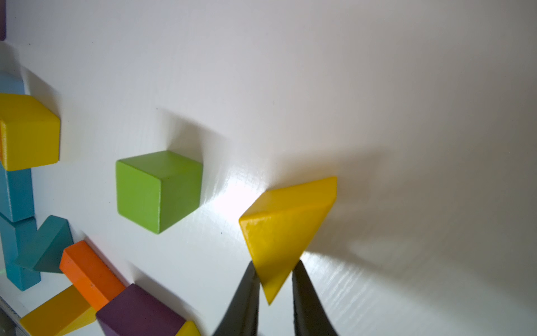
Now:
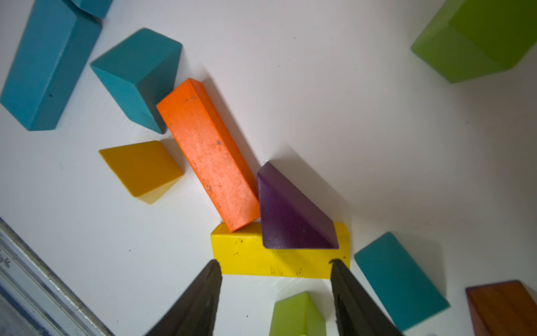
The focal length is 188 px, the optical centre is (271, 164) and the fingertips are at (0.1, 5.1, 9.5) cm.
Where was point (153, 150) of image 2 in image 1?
[66, 295]
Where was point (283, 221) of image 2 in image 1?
out of view
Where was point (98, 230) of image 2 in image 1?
out of view
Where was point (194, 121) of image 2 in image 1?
[75, 274]
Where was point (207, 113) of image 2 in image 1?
[78, 267]
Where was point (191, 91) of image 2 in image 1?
[68, 257]
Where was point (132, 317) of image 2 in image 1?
out of view
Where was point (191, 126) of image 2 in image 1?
[75, 276]
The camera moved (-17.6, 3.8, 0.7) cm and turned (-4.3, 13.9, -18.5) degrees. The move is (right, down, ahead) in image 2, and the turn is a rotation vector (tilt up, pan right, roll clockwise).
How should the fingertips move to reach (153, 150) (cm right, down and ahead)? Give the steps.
Match in image 1: (66, 295)
Lens distortion: small
With the camera's turn undone = (66, 295) rotated by (4.3, -13.9, 18.5) degrees = (-107, 220)
Parallax in x = -107 − 153 = -260 px
Pixels from centre = -107 − 271 = -378 px
Depth = (focal length × move right − pixels from centre × move ahead) ÷ parallax = (188 × (-17.6) − (-378) × 0.7) ÷ (-260) = (-3308.8 − (-264.6)) ÷ (-260) = -3044.2 ÷ (-260) = 11.7 cm
Right of the camera = (x − centre x) × depth ÷ focal length = (153 − 271) × 11.7 ÷ 188 = -7.3 cm
Down from the camera = (y − centre y) × depth ÷ focal length = (150 − 164) × 11.7 ÷ 188 = -0.9 cm
From the fingertips = (right, down, depth) − fingertips = (-7.3, -0.9, 11.7) − (0.1, 5.1, 9.5) = (-7.4, -6.0, 2.2) cm
Between the fingers? no
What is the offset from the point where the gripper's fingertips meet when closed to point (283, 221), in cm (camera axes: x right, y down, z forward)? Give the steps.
Match in image 1: out of view, so can't triangulate
Depth by eye ≈ 10.3 cm
Right of the camera ≈ 0.7 cm
Down from the camera ≈ 2.9 cm
From the fingertips = (right, down, depth) − fingertips = (0.7, 2.9, 10.3) − (0.1, 5.1, 9.5) = (0.6, -2.2, 0.8) cm
Between the fingers? no
